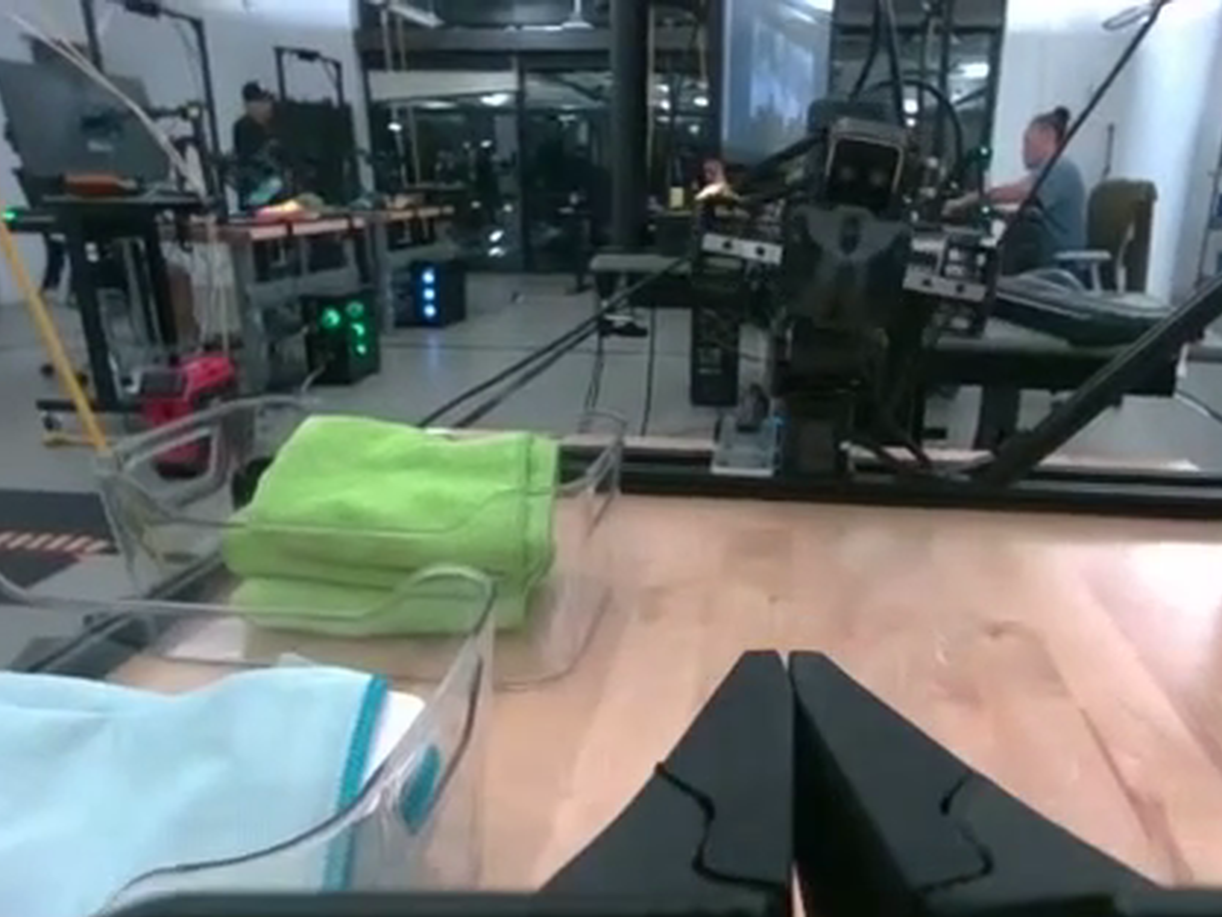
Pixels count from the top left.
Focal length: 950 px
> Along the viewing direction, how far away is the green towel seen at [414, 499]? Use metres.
0.507
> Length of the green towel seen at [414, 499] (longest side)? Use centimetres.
15.7
